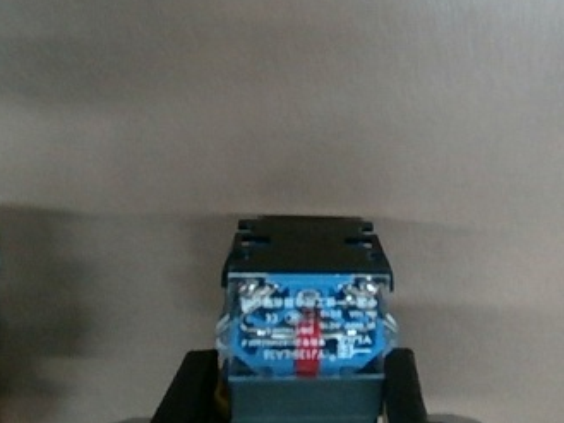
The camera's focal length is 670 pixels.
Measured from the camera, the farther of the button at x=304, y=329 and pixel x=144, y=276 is pixel x=144, y=276.
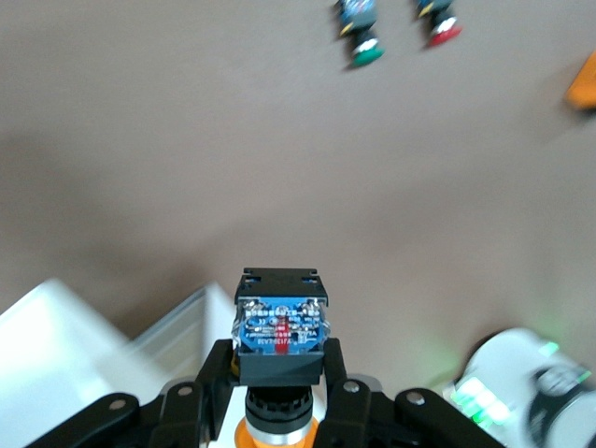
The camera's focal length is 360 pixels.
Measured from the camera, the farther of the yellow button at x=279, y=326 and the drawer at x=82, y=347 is the drawer.
